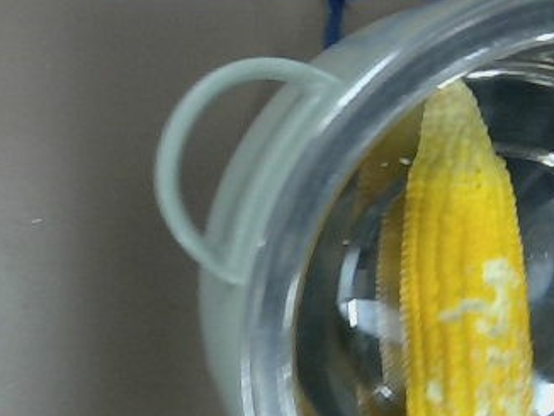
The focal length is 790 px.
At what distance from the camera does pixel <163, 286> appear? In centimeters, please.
36.4 cm
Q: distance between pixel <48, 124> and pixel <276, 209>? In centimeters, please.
15.7 cm
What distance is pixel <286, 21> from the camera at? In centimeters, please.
36.0 cm
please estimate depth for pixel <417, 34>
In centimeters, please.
23.4 cm
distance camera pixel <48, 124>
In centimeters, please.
34.8 cm
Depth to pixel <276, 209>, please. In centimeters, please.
23.5 cm
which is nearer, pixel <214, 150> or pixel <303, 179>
Pixel <303, 179>
